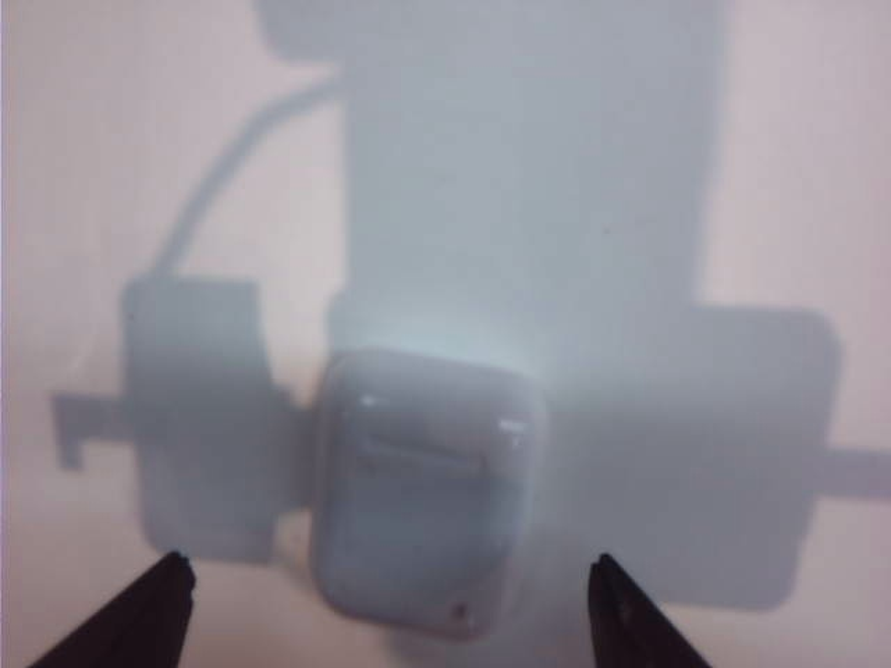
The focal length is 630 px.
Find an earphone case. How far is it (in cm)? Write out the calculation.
Pixel: (425, 487)
Opposite edges: (389, 626), (440, 356)
Size in pixels = √((440 - 389)² + (626 - 356)²) = 275 px
Actual size ≈ 5.6 cm
Distance = focal length × actual size / size in pixels = 630 × 5.6 / 275 = 12.8 cm
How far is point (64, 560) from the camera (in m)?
0.15
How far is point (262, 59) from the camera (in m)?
0.12
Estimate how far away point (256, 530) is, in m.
0.15
